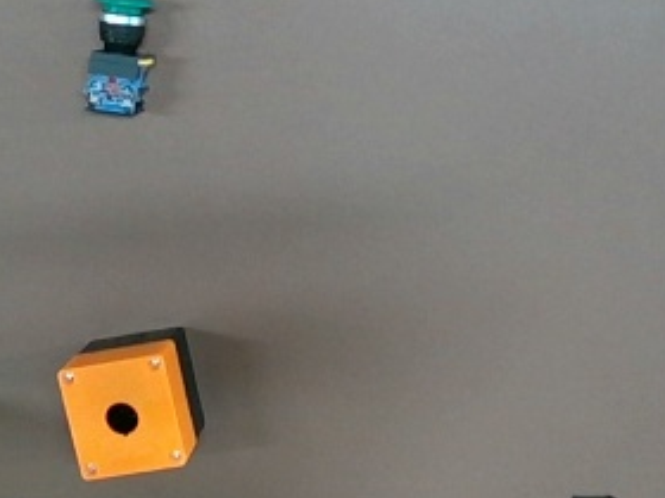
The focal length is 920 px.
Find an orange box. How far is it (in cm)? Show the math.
Position in the image: (131, 404)
Opposite edges: (117, 338), (146, 470)
Size in pixels = sqrt((146 - 117)**2 + (470 - 338)**2) = 135 px
Actual size ~ 9.1 cm
Distance = focal length * actual size / size in pixels = 920 * 9.1 / 135 = 62.0 cm
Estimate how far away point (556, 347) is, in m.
0.64
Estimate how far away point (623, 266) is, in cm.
63.4
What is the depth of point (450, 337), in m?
0.65
